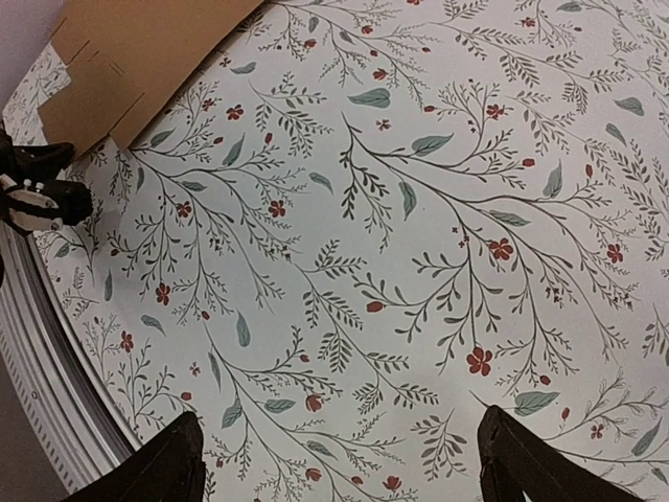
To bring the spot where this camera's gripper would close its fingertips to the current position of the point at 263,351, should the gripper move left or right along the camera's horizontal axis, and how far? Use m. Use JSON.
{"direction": "left", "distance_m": 0.053}

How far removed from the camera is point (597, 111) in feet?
0.720

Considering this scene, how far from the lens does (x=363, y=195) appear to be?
251mm

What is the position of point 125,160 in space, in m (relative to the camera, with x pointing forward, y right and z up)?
(0.317, -0.217, 0.091)

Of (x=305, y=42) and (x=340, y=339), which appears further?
(x=305, y=42)

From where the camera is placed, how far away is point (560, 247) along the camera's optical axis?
21.3 cm

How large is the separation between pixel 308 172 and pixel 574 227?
19.9 centimetres

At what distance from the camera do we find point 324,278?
0.810 feet

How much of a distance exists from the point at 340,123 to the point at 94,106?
32.3 cm

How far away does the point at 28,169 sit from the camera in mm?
240

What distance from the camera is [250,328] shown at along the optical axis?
25.3 centimetres

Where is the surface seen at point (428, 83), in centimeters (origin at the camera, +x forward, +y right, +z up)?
(25.6, 7.3, 13.1)

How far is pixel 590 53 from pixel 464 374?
292mm

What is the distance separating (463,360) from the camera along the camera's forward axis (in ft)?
0.707

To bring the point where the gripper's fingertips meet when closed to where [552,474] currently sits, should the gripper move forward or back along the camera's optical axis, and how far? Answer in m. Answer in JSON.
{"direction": "back", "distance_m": 0.039}

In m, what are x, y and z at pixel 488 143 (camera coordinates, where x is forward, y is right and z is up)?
(0.237, 0.111, 0.077)

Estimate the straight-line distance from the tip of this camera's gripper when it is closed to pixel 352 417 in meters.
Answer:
0.146

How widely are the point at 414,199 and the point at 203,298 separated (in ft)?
0.580

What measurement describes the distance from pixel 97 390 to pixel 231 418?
159 millimetres

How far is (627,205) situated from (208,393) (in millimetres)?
352

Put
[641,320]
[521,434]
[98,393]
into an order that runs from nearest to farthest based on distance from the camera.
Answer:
[521,434], [641,320], [98,393]

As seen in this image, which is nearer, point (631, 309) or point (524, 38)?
point (631, 309)

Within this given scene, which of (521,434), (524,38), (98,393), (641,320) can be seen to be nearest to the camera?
(521,434)

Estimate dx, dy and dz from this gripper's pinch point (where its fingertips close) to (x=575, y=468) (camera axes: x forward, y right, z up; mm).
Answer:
(-39, 50, 6)

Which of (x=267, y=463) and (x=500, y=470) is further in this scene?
(x=267, y=463)

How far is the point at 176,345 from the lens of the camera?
265 millimetres

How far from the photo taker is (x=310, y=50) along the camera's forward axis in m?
0.287
